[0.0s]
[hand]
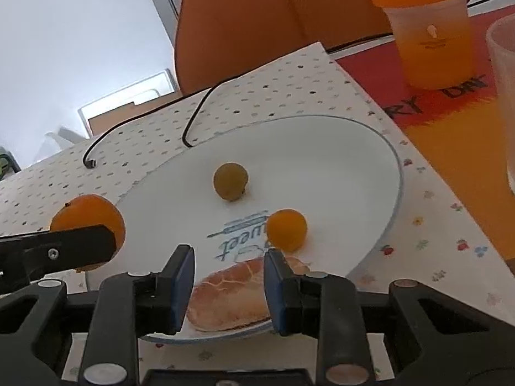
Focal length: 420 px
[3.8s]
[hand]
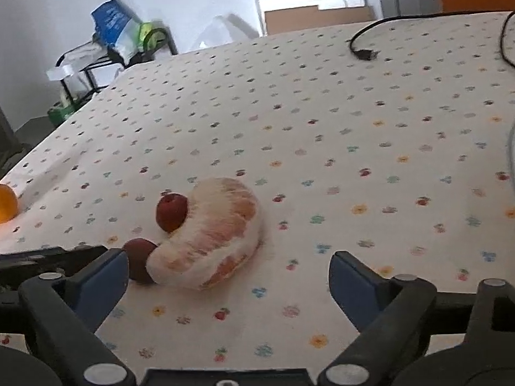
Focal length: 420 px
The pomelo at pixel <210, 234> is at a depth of 21 cm.
